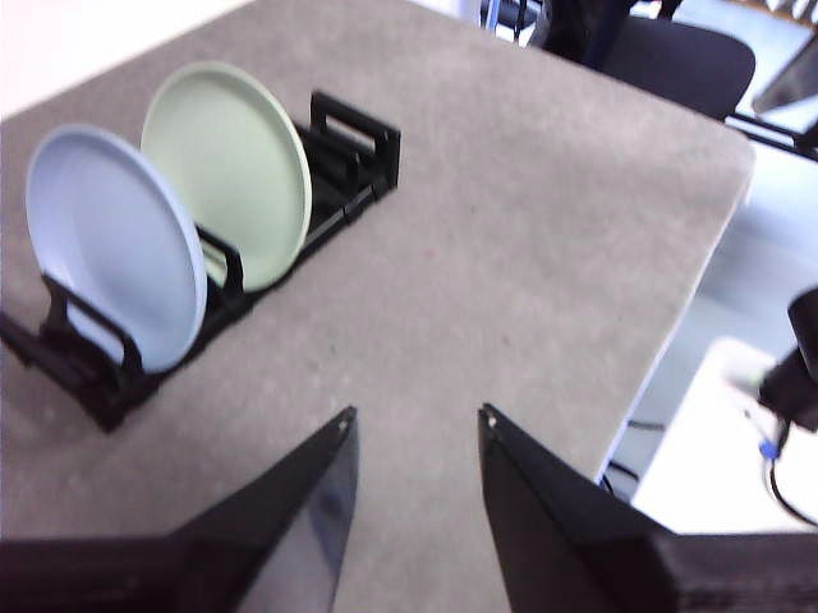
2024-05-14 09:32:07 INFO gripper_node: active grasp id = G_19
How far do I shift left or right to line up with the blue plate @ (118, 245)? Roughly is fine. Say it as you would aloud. twenty-five centimetres left
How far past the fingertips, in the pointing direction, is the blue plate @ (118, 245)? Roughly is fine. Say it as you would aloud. thirty-five centimetres
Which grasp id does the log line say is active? The active grasp id is G_19.
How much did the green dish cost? Can't tell from the photo.
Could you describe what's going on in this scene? A black rack holding two upright plates, one pale blue and one pale green, sits on a grey-brown tabletop. Two dark gripper fingers reach in from the bottom edge. Beyond the table there is a dark chair at the top right and some black equipment with a cable at the right.
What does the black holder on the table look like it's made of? It looks like it's made of black plastic.
